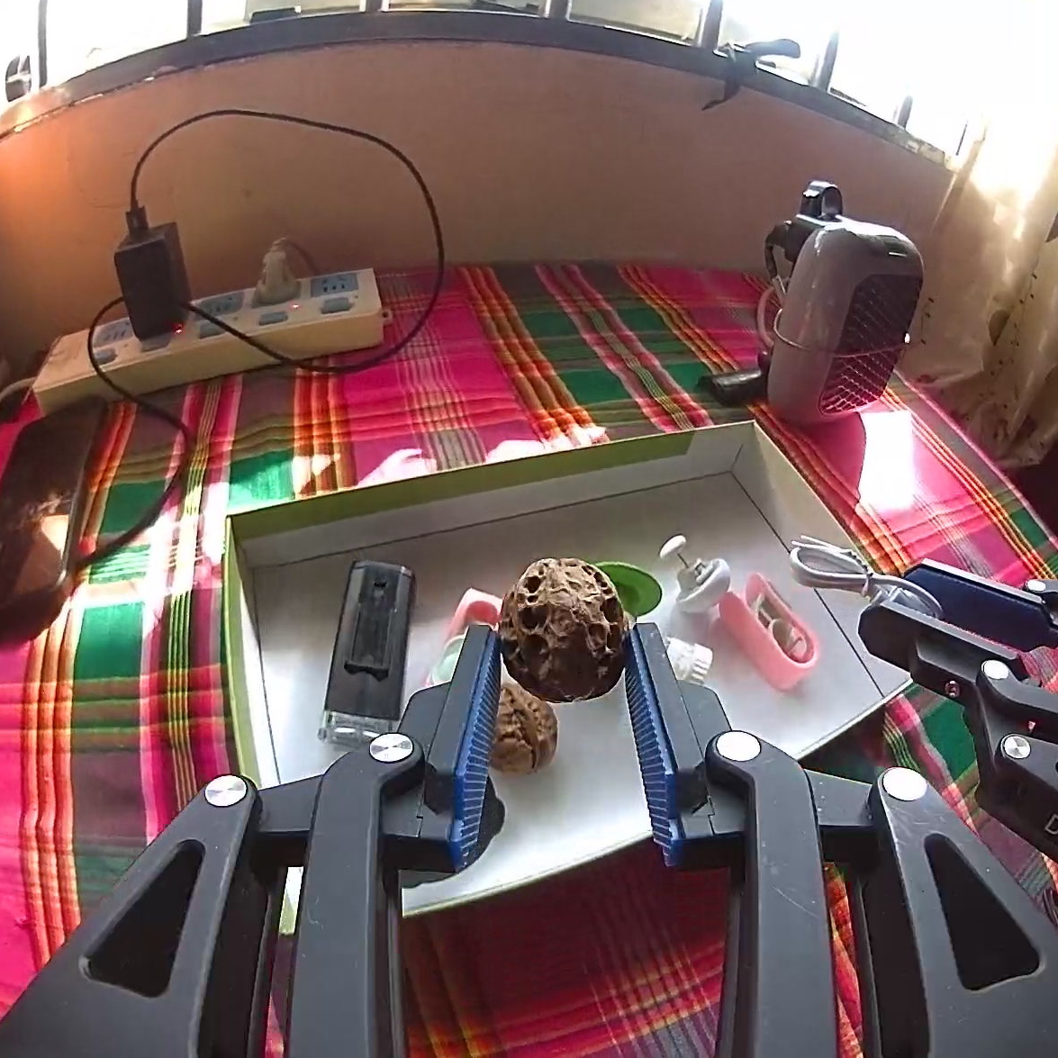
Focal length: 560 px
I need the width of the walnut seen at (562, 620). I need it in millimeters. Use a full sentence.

The true width of the walnut seen at (562, 620) is 27 mm.

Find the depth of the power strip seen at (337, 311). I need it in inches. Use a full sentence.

Relative to the camera, the power strip seen at (337, 311) sits at a depth of 12.2 in.

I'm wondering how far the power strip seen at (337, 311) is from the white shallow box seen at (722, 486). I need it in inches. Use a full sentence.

The straight-line distance between the white shallow box seen at (722, 486) and the power strip seen at (337, 311) is 9.8 in.

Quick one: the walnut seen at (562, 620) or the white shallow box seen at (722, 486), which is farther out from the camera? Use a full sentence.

Comparing how far the white shallow box seen at (722, 486) and the walnut seen at (562, 620) are from the camera, the farther is the white shallow box.

